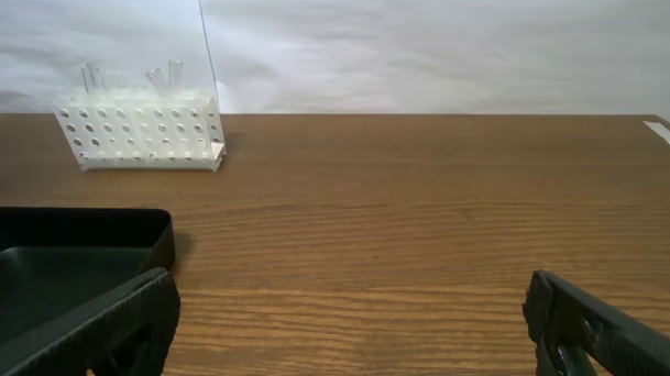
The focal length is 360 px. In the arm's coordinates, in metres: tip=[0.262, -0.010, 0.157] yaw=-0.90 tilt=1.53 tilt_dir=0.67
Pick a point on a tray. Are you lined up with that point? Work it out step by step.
Tray: at (75, 265)
Going straight down, the gripper lands: below the image
Error right in the image ≈ -0.253 m
Error up in the image ≈ 0.167 m
Image right, in the arm's axes = (cos(yaw), sin(yaw)) = (cos(-0.90), sin(-0.90)) = (0.622, -0.783)
Image up, in the arm's axes = (-sin(yaw), cos(yaw)) = (0.783, 0.622)
Move = error right · image right + error up · image up = -0.253 · (0.622, -0.783) + 0.167 · (0.783, 0.622) = (-0.027, 0.302) m
Goal = tip + move = (0.262, -0.010) + (-0.027, 0.302) = (0.235, 0.292) m
Distance to move = √((-0.027)² + 0.302²) = 0.303 m
Lined up (within 0.02 m)? 0.303 ≥ 0.02, so no
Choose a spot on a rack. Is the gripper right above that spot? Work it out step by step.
Rack: at (141, 128)
Going straight down, the gripper lands: below the image
Error right in the image ≈ -0.257 m
Error up in the image ≈ 0.329 m
Image right, in the arm's axes = (cos(yaw), sin(yaw)) = (cos(-0.90), sin(-0.90)) = (0.622, -0.783)
Image up, in the arm's axes = (-sin(yaw), cos(yaw)) = (0.783, 0.622)
Move = error right · image right + error up · image up = -0.257 · (0.622, -0.783) + 0.329 · (0.783, 0.622) = (0.098, 0.406) m
Goal = tip + move = (0.262, -0.010) + (0.098, 0.406) = (0.360, 0.396) m
Distance to move = √(0.098² + 0.406²) = 0.418 m
Lined up (within 0.02 m)? 0.418 ≥ 0.02, so no
